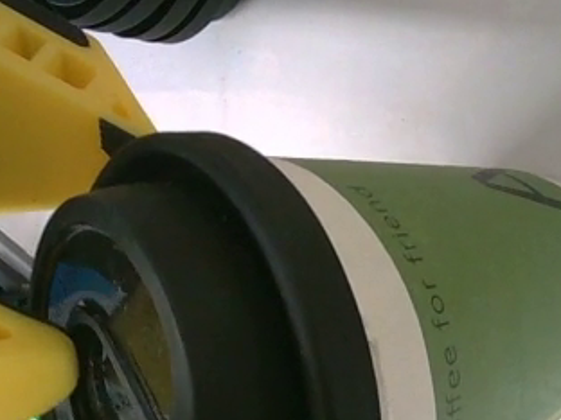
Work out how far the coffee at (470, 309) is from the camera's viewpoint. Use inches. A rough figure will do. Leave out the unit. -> 4
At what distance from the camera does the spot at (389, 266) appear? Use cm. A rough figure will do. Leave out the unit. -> 10
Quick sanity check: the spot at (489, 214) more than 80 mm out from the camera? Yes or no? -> Yes
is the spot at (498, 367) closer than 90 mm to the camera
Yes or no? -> No
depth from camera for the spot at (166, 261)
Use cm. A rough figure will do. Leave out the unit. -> 9
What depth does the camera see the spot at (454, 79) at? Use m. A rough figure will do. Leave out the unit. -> 0.21
